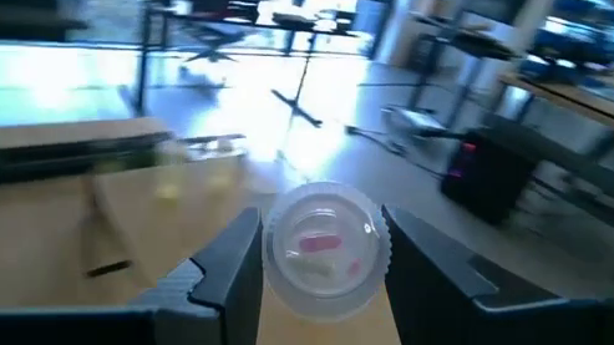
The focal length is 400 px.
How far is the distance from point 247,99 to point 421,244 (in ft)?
10.978

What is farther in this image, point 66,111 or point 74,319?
point 66,111

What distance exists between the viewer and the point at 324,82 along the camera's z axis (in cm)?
422.1

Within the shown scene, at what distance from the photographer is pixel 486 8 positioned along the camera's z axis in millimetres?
3160

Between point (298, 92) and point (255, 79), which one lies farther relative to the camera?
point (255, 79)

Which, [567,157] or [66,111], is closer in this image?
[66,111]

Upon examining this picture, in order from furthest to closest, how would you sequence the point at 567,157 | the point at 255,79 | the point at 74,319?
the point at 255,79
the point at 567,157
the point at 74,319

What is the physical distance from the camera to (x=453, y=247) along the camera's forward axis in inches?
3.22

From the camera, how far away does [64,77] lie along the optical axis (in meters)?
2.665

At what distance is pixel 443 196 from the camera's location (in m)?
2.820

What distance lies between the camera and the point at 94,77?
110.43 inches

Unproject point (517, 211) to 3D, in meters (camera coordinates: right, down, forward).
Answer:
(1.469, 0.266, 2.915)

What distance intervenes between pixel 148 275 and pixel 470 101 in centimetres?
373.1

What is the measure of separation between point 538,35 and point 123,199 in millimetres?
3768

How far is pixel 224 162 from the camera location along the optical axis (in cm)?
51.3

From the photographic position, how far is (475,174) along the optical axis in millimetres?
2663

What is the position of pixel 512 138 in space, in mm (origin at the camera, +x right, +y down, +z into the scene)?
(1286, -215, 2592)

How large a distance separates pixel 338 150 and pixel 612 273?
184.6cm

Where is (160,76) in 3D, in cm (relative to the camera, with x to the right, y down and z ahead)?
(-120.4, -78.7, 321.1)

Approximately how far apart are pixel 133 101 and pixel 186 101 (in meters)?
0.411

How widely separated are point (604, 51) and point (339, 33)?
2267mm

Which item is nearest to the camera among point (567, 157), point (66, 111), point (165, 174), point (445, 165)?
point (165, 174)

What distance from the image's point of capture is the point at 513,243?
2.545m
